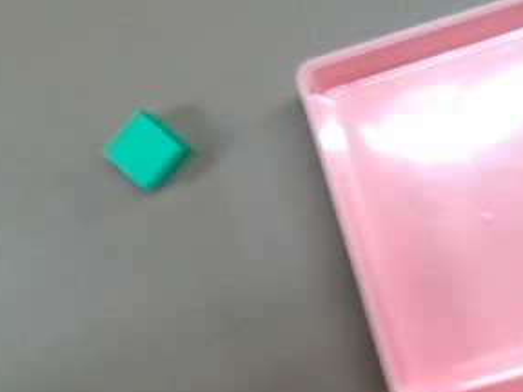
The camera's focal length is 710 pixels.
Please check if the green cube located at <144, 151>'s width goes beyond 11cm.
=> no
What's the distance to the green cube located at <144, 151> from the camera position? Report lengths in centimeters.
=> The camera is 59.2cm from the green cube located at <144, 151>.
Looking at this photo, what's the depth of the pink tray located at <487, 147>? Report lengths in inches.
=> The camera is 24.6in from the pink tray located at <487, 147>.
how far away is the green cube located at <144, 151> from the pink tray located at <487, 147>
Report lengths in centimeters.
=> About 29.8cm.
